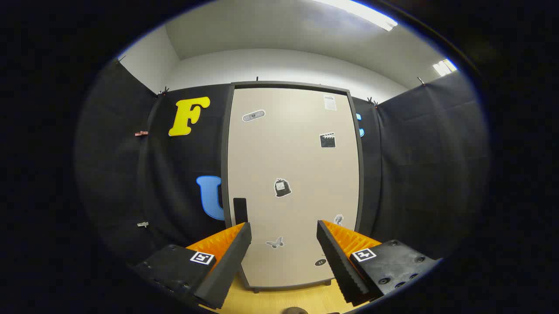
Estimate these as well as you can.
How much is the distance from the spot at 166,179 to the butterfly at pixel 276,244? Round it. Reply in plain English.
As the crow flies, the spot at 166,179 to the butterfly at pixel 276,244 is 76 centimetres.
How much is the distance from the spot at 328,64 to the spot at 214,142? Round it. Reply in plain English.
As the crow flies, the spot at 328,64 to the spot at 214,142 is 142 centimetres.
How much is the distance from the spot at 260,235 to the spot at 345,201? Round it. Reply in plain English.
As the crow flies, the spot at 260,235 to the spot at 345,201 is 24 centimetres.
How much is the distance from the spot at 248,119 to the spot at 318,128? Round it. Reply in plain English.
As the crow flies, the spot at 248,119 to the spot at 318,128 is 18 centimetres.
